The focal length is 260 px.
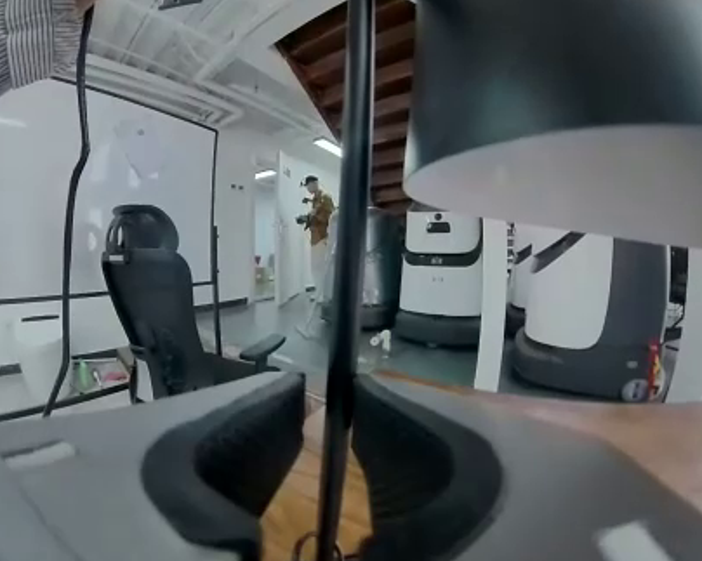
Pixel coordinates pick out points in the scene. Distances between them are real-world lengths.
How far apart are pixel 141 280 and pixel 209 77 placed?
7.153 ft

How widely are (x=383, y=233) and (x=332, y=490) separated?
2203 millimetres

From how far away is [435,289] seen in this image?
69.58 inches

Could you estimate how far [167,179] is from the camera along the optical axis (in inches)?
40.54

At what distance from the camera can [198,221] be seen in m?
1.22

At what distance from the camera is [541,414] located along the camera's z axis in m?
0.38

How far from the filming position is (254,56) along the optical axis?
1576 millimetres

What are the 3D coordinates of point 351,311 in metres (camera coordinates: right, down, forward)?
(0.000, 0.011, 0.095)

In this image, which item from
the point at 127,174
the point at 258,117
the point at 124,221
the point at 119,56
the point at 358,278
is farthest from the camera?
the point at 258,117

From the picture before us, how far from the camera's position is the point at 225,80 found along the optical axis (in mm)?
1977

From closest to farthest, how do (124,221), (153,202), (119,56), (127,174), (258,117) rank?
(124,221) → (127,174) → (153,202) → (119,56) → (258,117)

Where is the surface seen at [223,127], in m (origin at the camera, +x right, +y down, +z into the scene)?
(-1.532, -1.826, 2.607)

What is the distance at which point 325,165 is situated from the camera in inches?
149.80

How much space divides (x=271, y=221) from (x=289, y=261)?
2.027 ft

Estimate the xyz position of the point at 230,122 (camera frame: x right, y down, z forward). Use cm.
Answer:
(-136.1, -177.9, 245.5)

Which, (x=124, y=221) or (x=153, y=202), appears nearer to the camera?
(x=124, y=221)

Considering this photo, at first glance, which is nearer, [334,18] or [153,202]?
[153,202]

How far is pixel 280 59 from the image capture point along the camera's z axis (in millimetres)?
1674

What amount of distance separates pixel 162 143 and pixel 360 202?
1.40 metres

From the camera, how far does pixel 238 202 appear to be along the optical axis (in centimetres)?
299.2

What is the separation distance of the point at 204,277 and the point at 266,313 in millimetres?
1683

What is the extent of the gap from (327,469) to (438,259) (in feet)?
5.76

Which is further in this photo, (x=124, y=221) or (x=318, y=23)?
(x=318, y=23)
